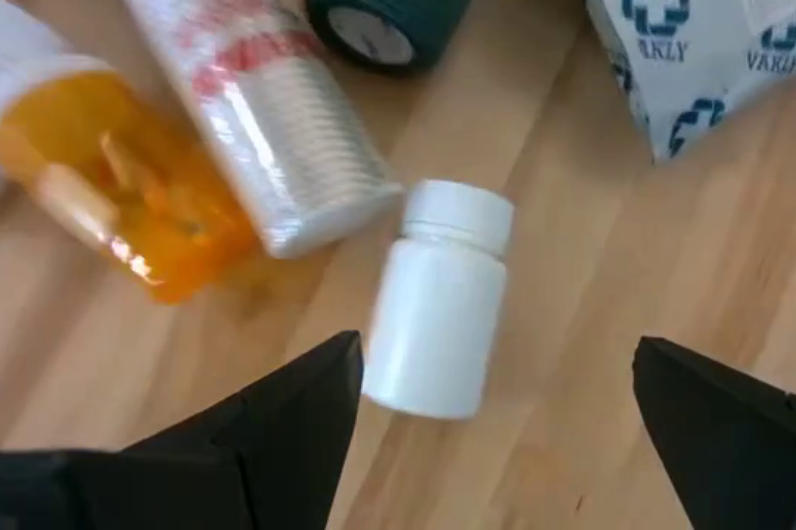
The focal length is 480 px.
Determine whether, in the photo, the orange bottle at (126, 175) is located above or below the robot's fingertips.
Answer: Above.
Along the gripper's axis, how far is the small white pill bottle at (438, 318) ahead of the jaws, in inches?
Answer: 1.4 in.
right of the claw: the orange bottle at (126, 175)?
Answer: Nope.
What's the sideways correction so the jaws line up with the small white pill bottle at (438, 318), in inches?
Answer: Left by 0.6 in.
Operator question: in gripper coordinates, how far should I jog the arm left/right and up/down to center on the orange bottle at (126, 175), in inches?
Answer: Left by 4.2 in, up by 1.3 in.
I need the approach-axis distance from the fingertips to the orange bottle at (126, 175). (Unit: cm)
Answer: 4.4 cm.
